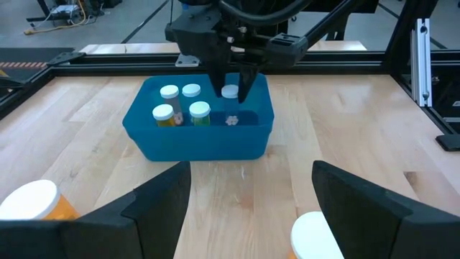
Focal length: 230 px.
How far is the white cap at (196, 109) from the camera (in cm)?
29.6
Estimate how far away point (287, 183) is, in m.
0.283
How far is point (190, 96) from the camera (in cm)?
35.9
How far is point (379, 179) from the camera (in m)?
0.282
